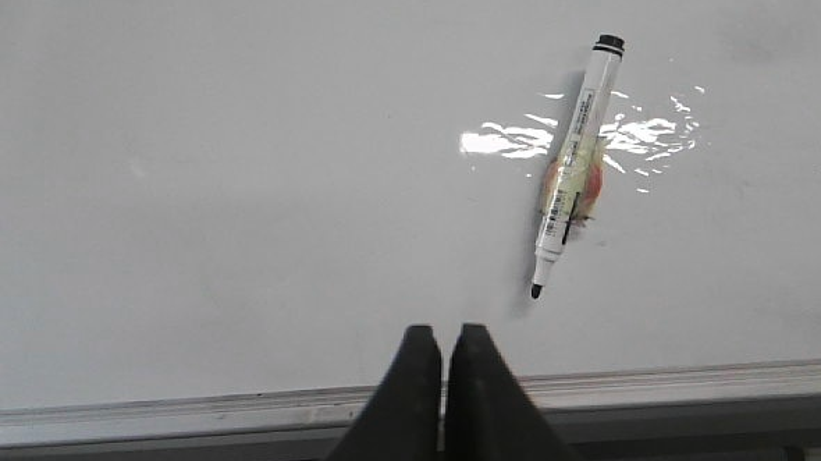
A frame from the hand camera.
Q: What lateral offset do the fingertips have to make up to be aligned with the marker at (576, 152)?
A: Should be 6.8 cm to the right.
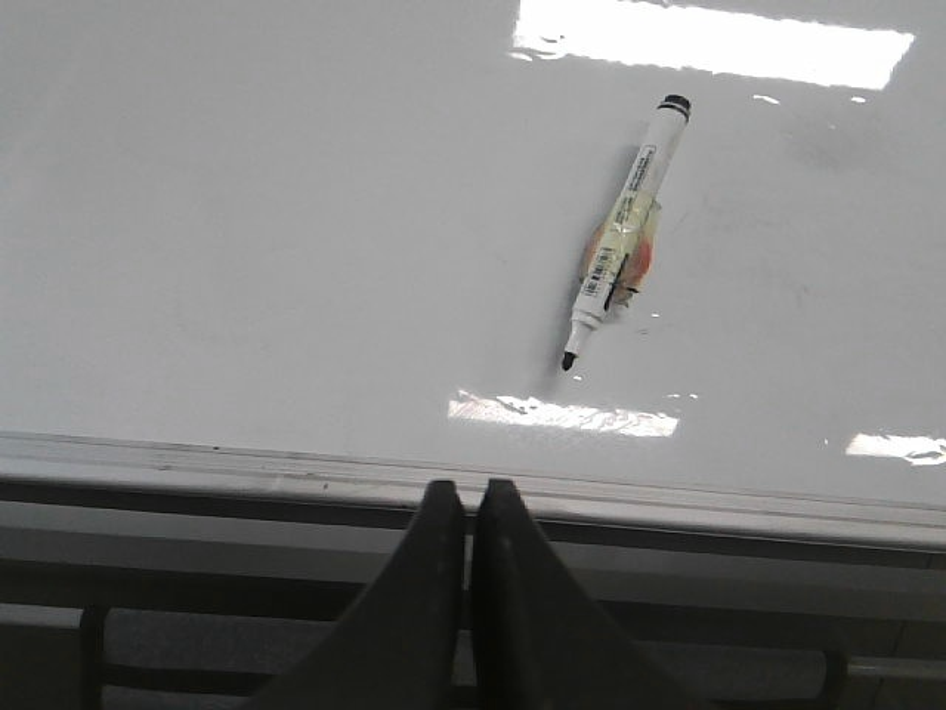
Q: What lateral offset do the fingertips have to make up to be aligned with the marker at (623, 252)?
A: Should be 6.9 cm to the right.
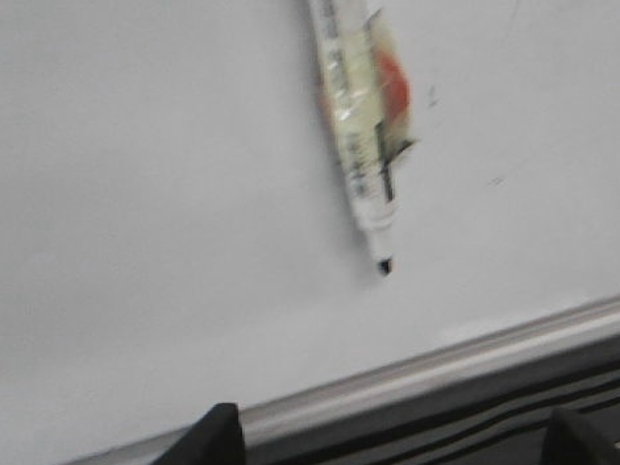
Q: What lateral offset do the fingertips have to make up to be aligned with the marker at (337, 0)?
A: Should be 1.5 cm to the left.
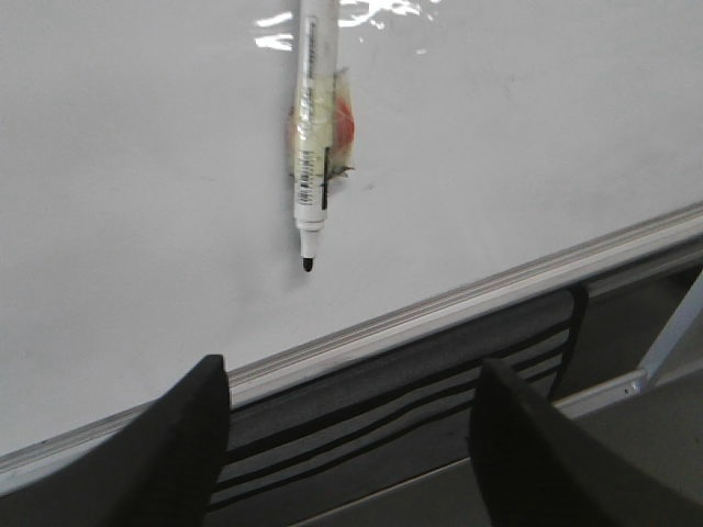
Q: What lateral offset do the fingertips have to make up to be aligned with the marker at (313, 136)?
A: Should be 1.4 cm to the left.
